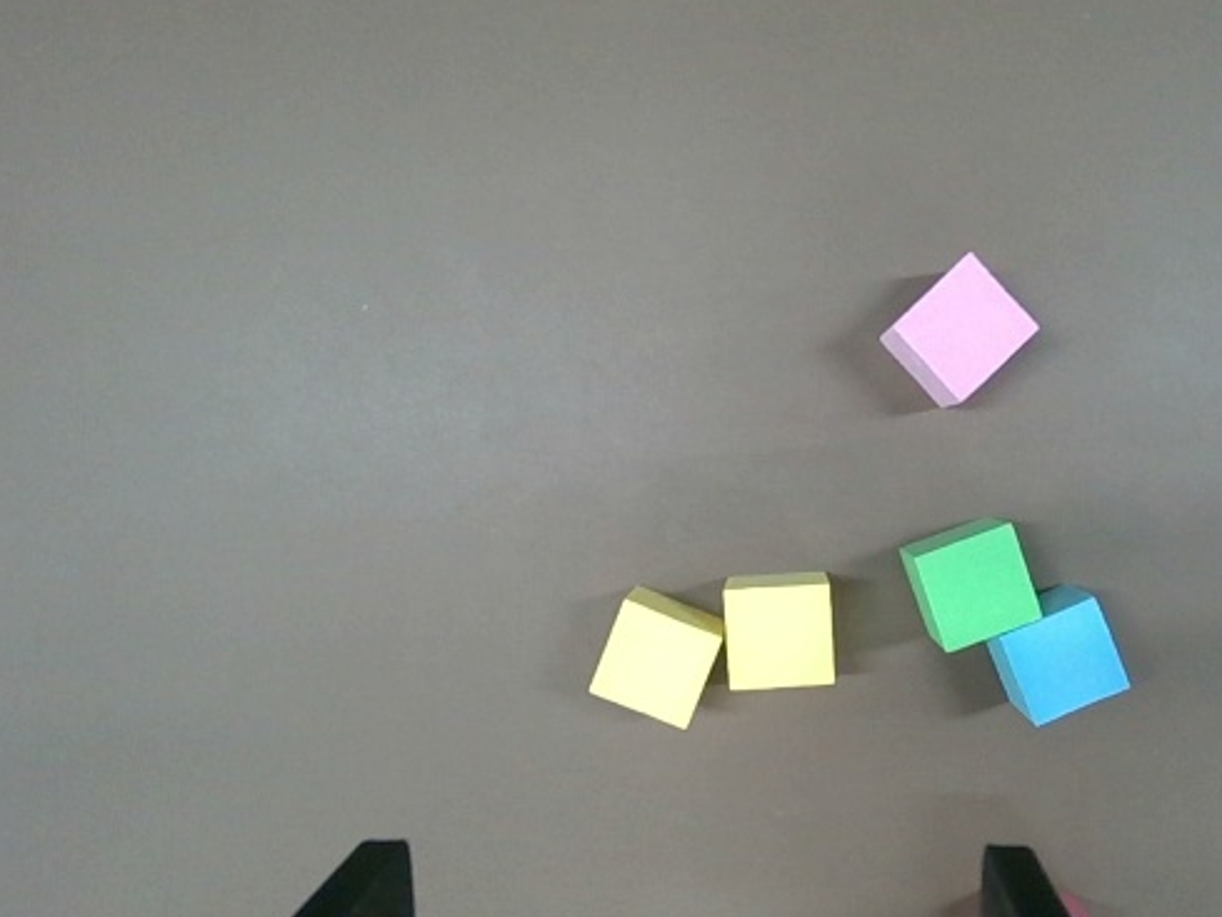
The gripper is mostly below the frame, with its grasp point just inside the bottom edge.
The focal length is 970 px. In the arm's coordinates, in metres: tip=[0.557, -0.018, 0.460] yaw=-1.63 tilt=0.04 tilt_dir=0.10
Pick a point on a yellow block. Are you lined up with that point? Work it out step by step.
Yellow block: at (775, 613)
Spot straight below the gripper: (746, 615)
Error right in the image ≈ 0.018 m
Error up in the image ≈ 0.001 m
Image right, in the arm's axes = (cos(yaw), sin(yaw)) = (cos(-1.63), sin(-1.63)) = (-0.059, -0.998)
Image up, in the arm's axes = (-sin(yaw), cos(yaw)) = (0.998, -0.059)
Move = error right × image right + error up × image up = 0.018 × (-0.059, -0.998) + 0.001 × (0.998, -0.059) = (0.000, -0.018) m
Target = tip + move = (0.557, -0.018) + (0.000, -0.018) = (0.557, -0.036) m
Length of the move = √(0.000² + (-0.018)²) = 0.018 m
Lined up (within 0.02 m)? 0.018 < 0.02, so yes
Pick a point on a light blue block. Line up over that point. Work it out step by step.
Light blue block: at (1058, 663)
Spot straight below the gripper: (746, 615)
Error right in the image ≈ 0.184 m
Error up in the image ≈ -0.032 m
Image right, in the arm's axes = (cos(yaw), sin(yaw)) = (cos(-1.63), sin(-1.63)) = (-0.059, -0.998)
Image up, in the arm's axes = (-sin(yaw), cos(yaw)) = (0.998, -0.059)
Move = error right × image right + error up × image up = 0.184 × (-0.059, -0.998) + (-0.032) × (0.998, -0.059) = (-0.043, -0.182) m
Target = tip + move = (0.557, -0.018) + (-0.043, -0.182) = (0.514, -0.200) m
Length of the move = √((-0.043)² + (-0.182)²) = 0.187 m
Lined up before the move (within 0.02 m)? 0.187 ≥ 0.02, so no
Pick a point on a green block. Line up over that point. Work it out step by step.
Green block: at (975, 593)
Spot straight below the gripper: (746, 615)
Error right in the image ≈ 0.135 m
Error up in the image ≈ 0.011 m
Image right, in the arm's axes = (cos(yaw), sin(yaw)) = (cos(-1.63), sin(-1.63)) = (-0.059, -0.998)
Image up, in the arm's axes = (-sin(yaw), cos(yaw)) = (0.998, -0.059)
Move = error right × image right + error up × image up = 0.135 × (-0.059, -0.998) + 0.011 × (0.998, -0.059) = (0.003, -0.135) m
Target = tip + move = (0.557, -0.018) + (0.003, -0.135) = (0.560, -0.153) m
Length of the move = √(0.003² + (-0.135)²) = 0.135 m
Lined up before the move (within 0.02 m)? 0.135 ≥ 0.02, so no
